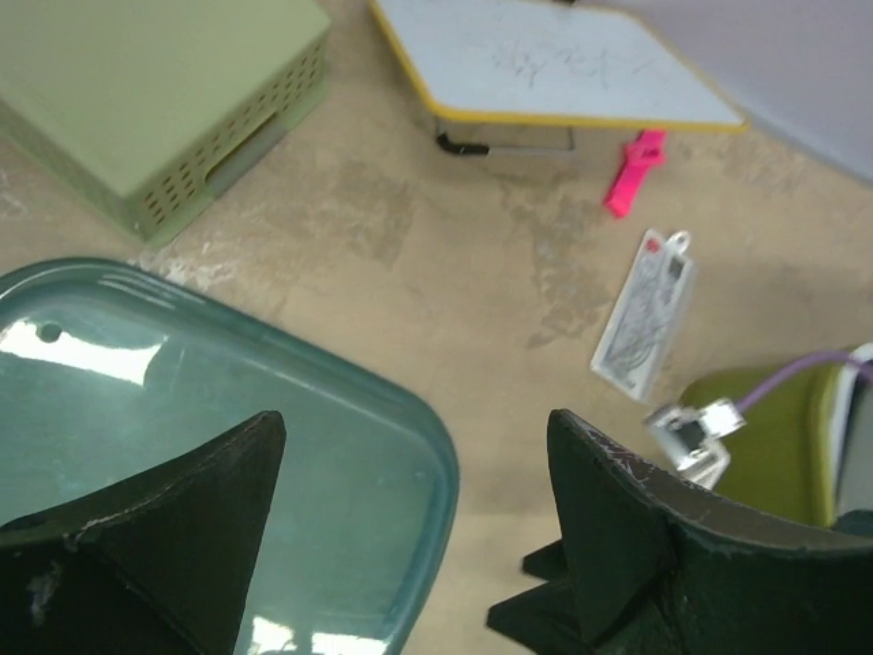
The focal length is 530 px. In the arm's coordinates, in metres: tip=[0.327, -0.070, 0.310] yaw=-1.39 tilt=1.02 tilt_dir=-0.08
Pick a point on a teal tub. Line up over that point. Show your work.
Teal tub: pixel (273, 382)
Spot straight below the gripper: (285, 410)
Error right in the image ≈ -0.009 m
Error up in the image ≈ 0.021 m
Image right, in the arm's axes = (cos(yaw), sin(yaw)) = (cos(-1.39), sin(-1.39)) = (0.180, -0.984)
Image up, in the arm's axes = (-sin(yaw), cos(yaw)) = (0.984, 0.180)
Move = error right * image right + error up * image up = -0.009 * (0.180, -0.984) + 0.021 * (0.984, 0.180) = (0.019, 0.013) m
New position = tip + move = (0.327, -0.070) + (0.019, 0.013) = (0.346, -0.057) m
Length of the move = sqrt(0.019^2 + 0.013^2) = 0.023 m
Lined up before moving (within 0.02 m)? 0.023 >= 0.02, so no
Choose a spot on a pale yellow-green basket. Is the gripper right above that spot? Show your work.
Pale yellow-green basket: pixel (150, 96)
Spot straight below the gripper: (285, 410)
Error right in the image ≈ -0.098 m
Error up in the image ≈ 0.191 m
Image right, in the arm's axes = (cos(yaw), sin(yaw)) = (cos(-1.39), sin(-1.39)) = (0.180, -0.984)
Image up, in the arm's axes = (-sin(yaw), cos(yaw)) = (0.984, 0.180)
Move = error right * image right + error up * image up = -0.098 * (0.180, -0.984) + 0.191 * (0.984, 0.180) = (0.170, 0.131) m
New position = tip + move = (0.327, -0.070) + (0.170, 0.131) = (0.497, 0.061) m
Length of the move = sqrt(0.170^2 + 0.131^2) = 0.215 m
Lined up (within 0.02 m)? 0.215 >= 0.02, so no
